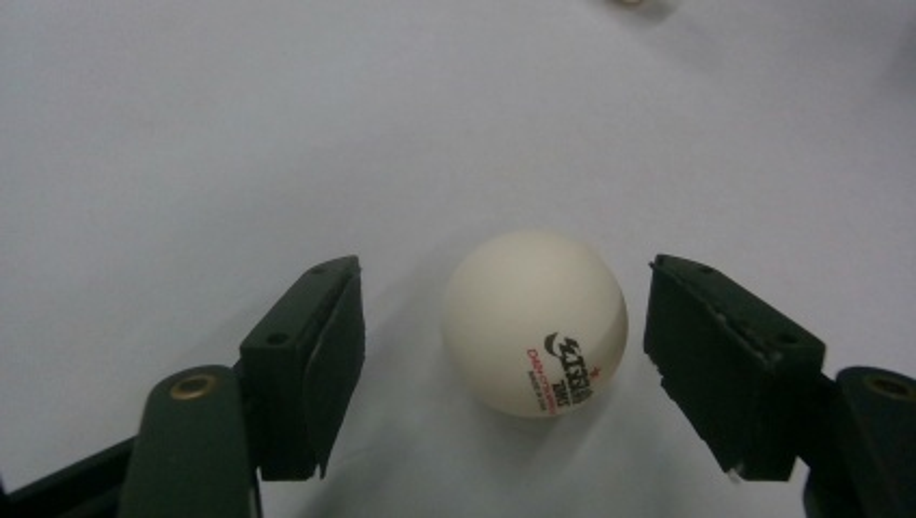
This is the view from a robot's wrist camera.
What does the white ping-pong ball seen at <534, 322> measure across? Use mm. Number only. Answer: 31
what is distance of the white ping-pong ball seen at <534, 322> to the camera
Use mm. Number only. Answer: 74
